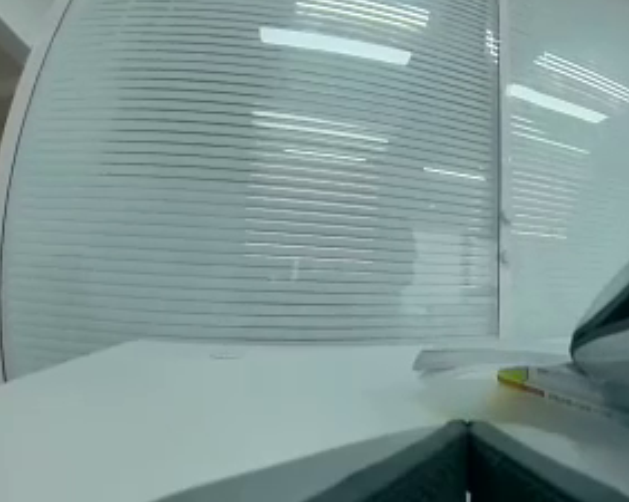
[request] Estimate the extra distance from the camera to point <616, 123> compared with point <230, 358>. [metres] Return JSON.
[reply] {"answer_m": 0.107}
[request] Distance of point <529, 268> from the lens? [metres] Return JSON.
[reply] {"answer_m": 0.647}
[request] Estimate how far from the lens point <413, 201> is. [metres] Return JSON.
[reply] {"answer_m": 0.662}
[request] Work out how far point <172, 346> is from the camera's viewpoint. [metres] Return JSON.
[reply] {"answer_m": 0.615}
[request] distance camera point <235, 110>
[metres] Return JSON.
[reply] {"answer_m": 0.672}
